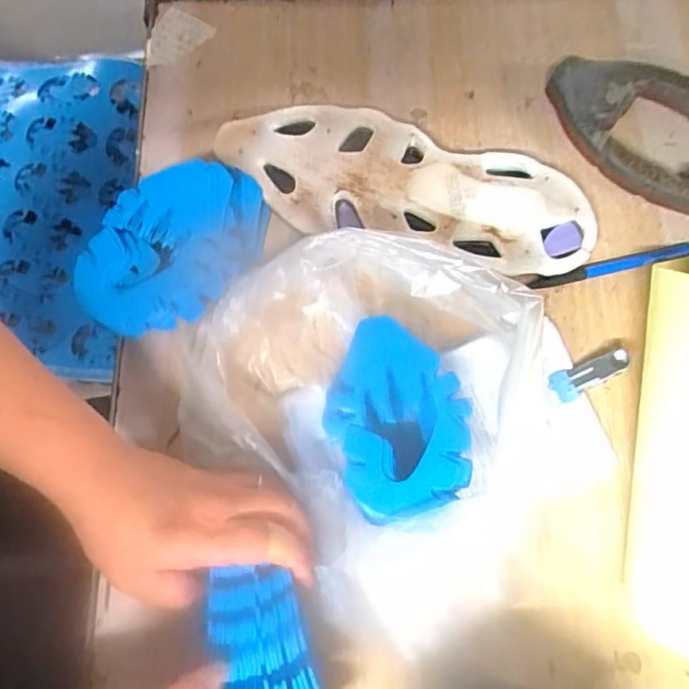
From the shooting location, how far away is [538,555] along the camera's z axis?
15.10 inches

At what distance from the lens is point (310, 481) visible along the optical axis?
1.185ft

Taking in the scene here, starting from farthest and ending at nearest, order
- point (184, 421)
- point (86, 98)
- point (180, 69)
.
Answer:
point (86, 98) > point (180, 69) > point (184, 421)

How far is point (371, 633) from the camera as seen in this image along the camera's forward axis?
32.4cm

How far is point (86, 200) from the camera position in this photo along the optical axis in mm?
1033

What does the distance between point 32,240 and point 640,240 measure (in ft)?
3.12

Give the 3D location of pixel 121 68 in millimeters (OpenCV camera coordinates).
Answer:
(-401, -497, 1049)

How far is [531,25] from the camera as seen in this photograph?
1.704 feet

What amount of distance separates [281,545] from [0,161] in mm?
1028

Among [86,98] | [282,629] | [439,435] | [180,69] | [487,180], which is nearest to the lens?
[282,629]

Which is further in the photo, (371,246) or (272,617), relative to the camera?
(371,246)

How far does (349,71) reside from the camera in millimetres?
495

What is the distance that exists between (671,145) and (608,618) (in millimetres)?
370

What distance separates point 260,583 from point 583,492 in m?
0.23

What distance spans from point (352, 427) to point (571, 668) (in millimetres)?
206

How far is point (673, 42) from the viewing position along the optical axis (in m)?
0.52

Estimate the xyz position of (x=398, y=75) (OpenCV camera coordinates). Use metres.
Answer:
(0.045, -0.229, 0.494)

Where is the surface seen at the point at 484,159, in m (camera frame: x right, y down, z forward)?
(0.110, -0.144, 0.455)

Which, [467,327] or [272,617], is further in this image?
[467,327]

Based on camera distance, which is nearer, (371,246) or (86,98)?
(371,246)

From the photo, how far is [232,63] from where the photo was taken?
0.51m

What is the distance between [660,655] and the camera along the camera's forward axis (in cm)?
36.7

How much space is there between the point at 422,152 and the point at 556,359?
18.9 cm
